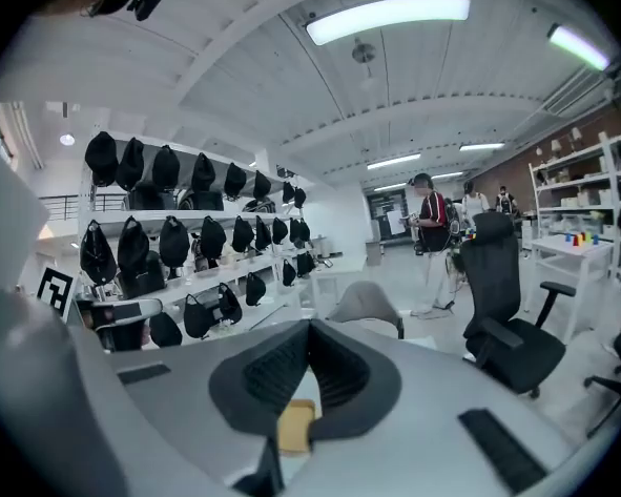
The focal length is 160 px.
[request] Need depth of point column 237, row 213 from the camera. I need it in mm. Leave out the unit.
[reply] 1113
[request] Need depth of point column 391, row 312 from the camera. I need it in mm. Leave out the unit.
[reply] 934
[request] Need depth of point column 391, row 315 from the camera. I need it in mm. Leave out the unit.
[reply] 925
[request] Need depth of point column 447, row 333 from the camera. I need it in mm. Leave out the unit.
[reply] 1222
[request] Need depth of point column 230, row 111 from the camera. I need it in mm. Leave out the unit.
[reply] 1545
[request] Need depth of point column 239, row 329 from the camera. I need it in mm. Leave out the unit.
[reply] 1012
